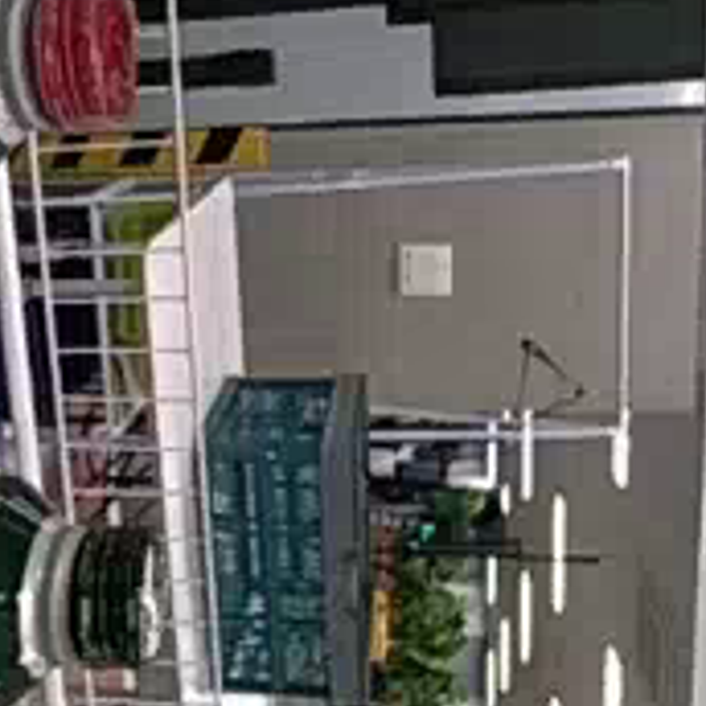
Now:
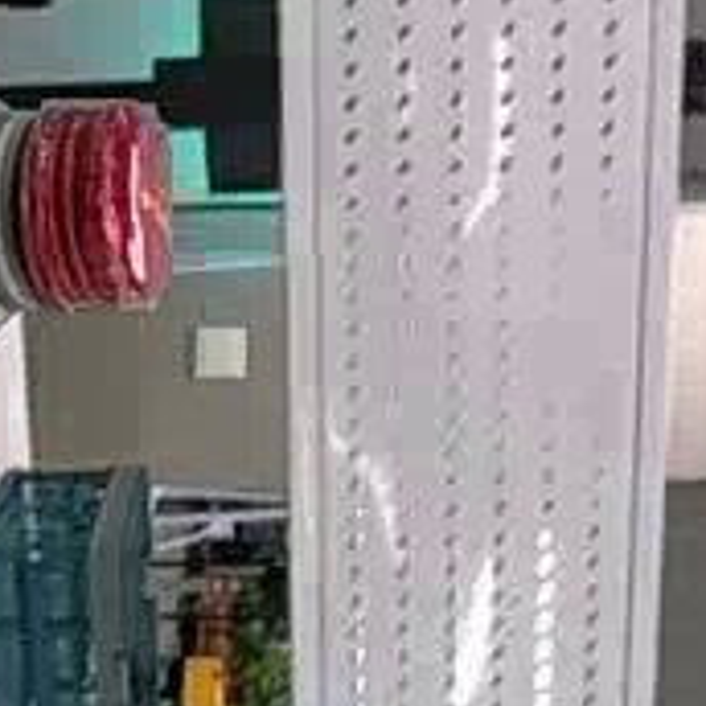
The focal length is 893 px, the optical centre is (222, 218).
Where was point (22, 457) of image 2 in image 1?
[236, 369]
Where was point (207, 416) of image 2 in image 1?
[413, 333]
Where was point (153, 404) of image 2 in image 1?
[354, 323]
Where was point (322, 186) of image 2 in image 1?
out of view
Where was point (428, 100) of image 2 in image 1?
out of view
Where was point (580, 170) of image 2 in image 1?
out of view
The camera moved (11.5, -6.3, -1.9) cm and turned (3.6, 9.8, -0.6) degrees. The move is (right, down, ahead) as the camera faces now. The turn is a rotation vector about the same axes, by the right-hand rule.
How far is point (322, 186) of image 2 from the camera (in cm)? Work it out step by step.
Same point in image 1: out of view, so can't triangulate
Depth by eye ≈ 42.9 cm
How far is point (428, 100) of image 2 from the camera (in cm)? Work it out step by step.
Same point in image 1: out of view, so can't triangulate
Depth by eye ≈ 42.3 cm
